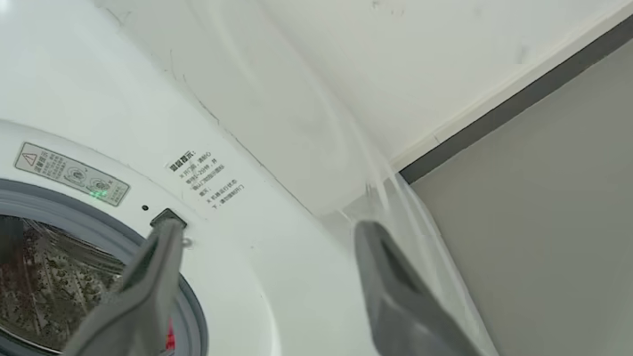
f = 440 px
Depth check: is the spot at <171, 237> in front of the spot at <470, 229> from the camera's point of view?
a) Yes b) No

a)

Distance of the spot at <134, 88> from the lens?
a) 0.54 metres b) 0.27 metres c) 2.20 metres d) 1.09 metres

b)

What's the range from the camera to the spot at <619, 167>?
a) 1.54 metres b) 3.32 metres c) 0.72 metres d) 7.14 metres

c)

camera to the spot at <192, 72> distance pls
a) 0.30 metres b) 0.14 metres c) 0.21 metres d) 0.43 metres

a)

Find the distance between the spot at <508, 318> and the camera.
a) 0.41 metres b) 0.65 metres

b)

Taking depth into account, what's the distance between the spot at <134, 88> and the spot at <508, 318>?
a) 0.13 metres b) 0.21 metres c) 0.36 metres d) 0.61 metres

d)

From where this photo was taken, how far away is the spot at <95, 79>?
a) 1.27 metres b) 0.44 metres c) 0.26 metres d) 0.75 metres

c)

